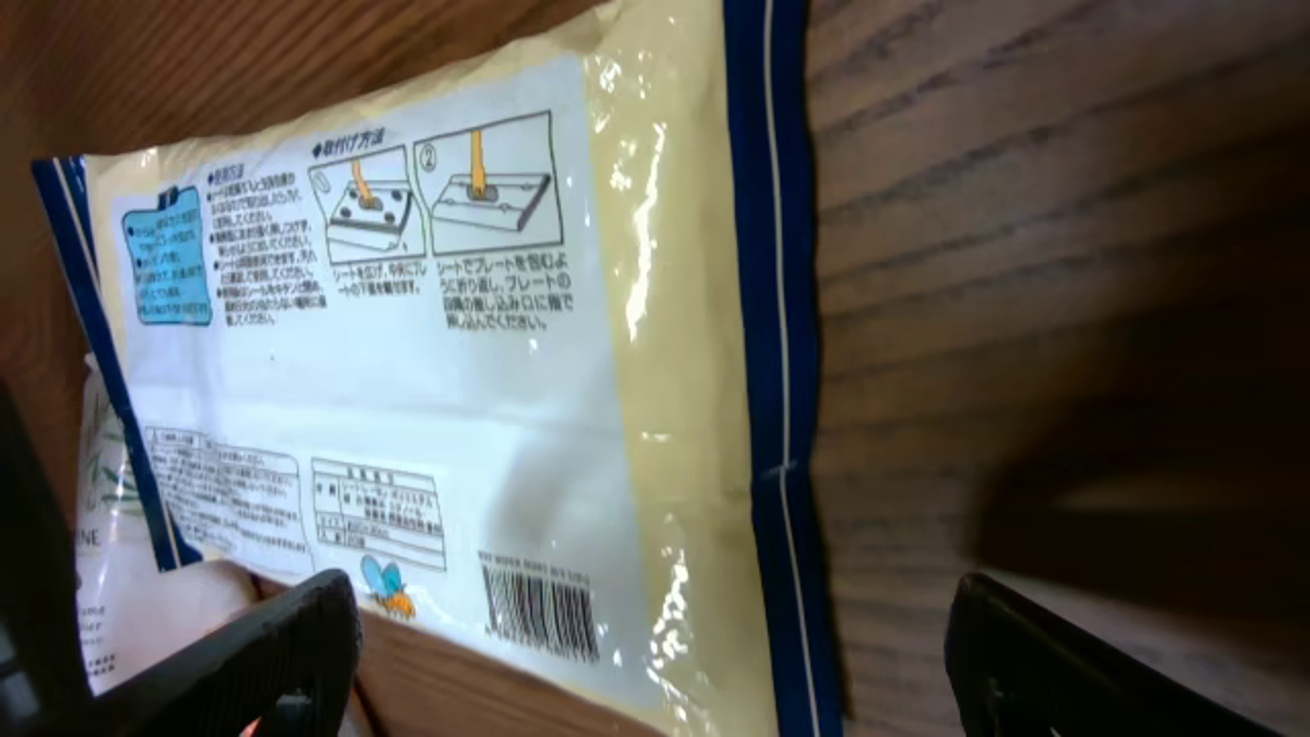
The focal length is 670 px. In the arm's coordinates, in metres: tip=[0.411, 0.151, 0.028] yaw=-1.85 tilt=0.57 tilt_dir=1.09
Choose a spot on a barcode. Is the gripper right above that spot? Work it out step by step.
Barcode: at (539, 607)
Going straight down, the gripper lands at: (686, 570)
Offset right in the image ≈ -0.028 m
Offset up in the image ≈ -0.016 m
Image right, in the arm's axes = (cos(yaw), sin(yaw)) = (cos(-1.85), sin(-1.85)) = (-0.276, -0.961)
Image up, in the arm's axes = (-sin(yaw), cos(yaw)) = (0.961, -0.276)
Move = offset right × image right + offset up × image up = -0.028 × (-0.276, -0.961) + (-0.016) × (0.961, -0.276) = (-0.008, 0.031) m
Goal = tip + move = (0.411, 0.151) + (-0.008, 0.031) = (0.403, 0.182) m
Length of the move = √((-0.008)² + 0.031²) = 0.032 m
Lined up (within 0.02 m)? 0.032 ≥ 0.02, so no
